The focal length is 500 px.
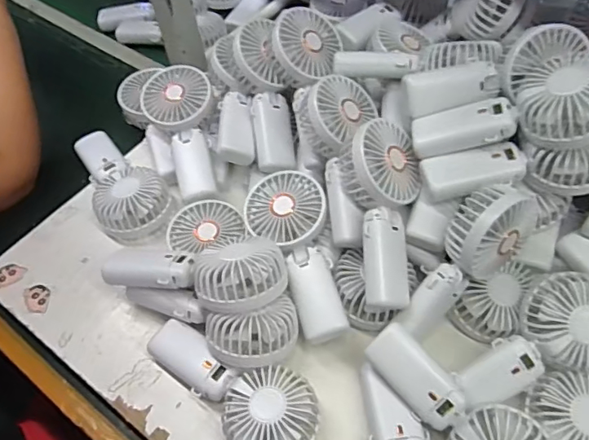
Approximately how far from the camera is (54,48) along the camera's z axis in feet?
2.954

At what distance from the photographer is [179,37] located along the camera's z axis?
69.3cm

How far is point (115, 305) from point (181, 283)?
0.366 feet

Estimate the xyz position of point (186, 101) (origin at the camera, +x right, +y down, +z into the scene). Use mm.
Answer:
(-133, -146, 624)

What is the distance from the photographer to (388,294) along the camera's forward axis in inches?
17.87

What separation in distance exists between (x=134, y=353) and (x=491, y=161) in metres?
0.404

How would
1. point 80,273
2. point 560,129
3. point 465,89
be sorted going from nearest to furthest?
point 560,129
point 465,89
point 80,273

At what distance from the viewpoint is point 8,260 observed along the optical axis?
59.4cm

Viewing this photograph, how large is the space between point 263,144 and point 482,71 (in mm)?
250

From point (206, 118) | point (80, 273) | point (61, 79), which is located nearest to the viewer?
point (80, 273)

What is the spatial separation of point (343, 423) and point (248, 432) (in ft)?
0.308

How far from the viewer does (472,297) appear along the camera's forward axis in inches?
19.33

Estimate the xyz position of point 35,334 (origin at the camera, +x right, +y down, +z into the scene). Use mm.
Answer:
(-277, 123, 542)

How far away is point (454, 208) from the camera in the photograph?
48.9 centimetres

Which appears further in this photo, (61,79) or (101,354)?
(61,79)

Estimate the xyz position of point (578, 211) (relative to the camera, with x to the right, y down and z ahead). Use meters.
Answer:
(0.317, -0.009, 0.553)

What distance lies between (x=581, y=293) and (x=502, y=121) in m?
0.171

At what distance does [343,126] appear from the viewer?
0.529 m

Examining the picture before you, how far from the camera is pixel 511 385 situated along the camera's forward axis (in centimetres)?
44.0

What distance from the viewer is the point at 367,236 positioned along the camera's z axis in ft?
1.541

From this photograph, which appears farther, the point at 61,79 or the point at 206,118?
the point at 61,79

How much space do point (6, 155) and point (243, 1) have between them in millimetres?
500

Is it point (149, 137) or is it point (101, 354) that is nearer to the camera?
point (101, 354)
